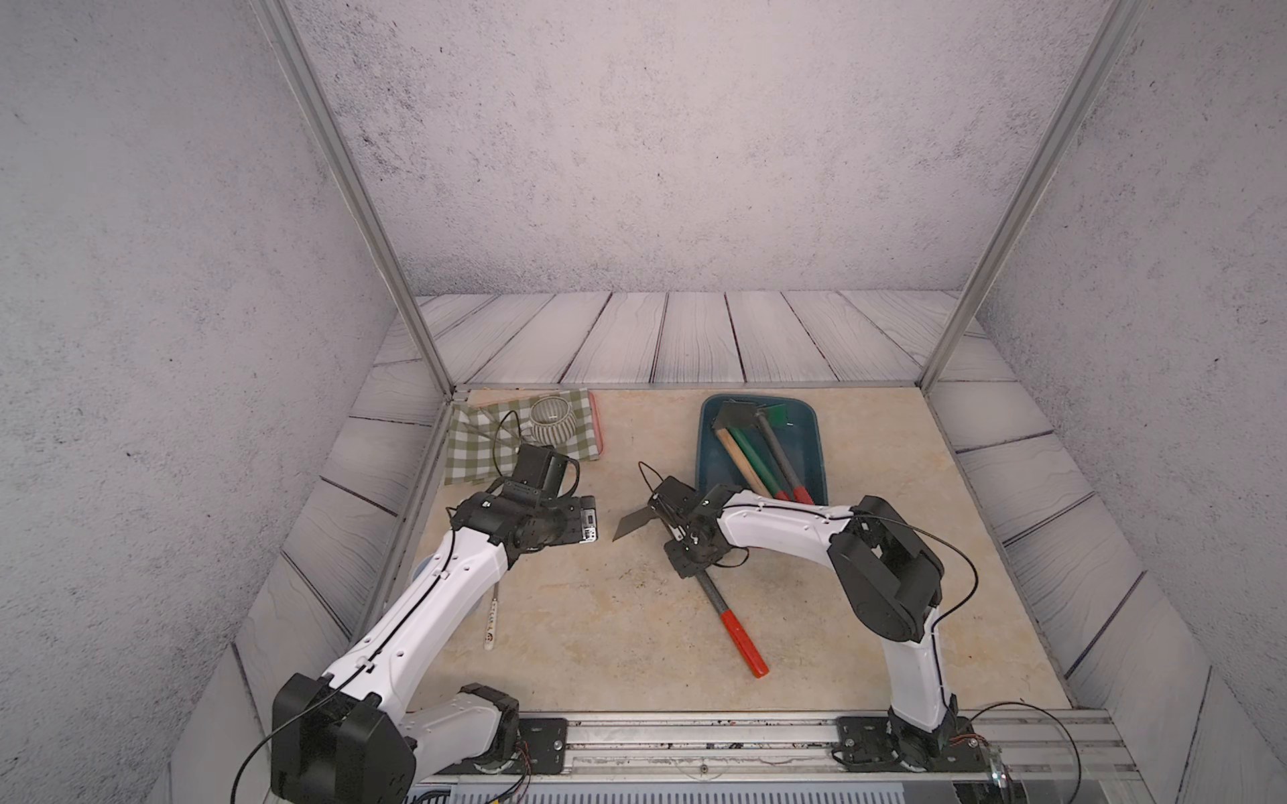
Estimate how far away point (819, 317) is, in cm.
113.2
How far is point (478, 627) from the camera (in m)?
0.86
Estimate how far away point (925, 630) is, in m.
0.55
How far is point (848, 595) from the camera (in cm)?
52.8
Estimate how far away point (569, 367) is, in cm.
123.4
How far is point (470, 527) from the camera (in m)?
0.54
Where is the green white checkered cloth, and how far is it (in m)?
(484, 435), 1.126 m
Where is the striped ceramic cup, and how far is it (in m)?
(553, 422), 1.062 m
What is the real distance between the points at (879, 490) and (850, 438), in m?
0.14
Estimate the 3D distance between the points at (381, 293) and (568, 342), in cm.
39.1
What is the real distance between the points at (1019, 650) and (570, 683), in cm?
74.8
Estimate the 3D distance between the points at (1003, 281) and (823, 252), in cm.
35.5
